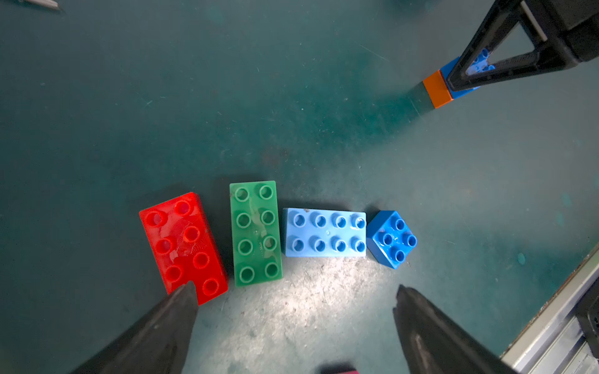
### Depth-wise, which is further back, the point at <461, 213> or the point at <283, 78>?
the point at <461, 213>

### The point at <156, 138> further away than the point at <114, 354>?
yes

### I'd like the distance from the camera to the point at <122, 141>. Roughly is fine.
142 mm

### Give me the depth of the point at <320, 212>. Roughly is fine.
153 mm

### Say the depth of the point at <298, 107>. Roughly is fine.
178 mm

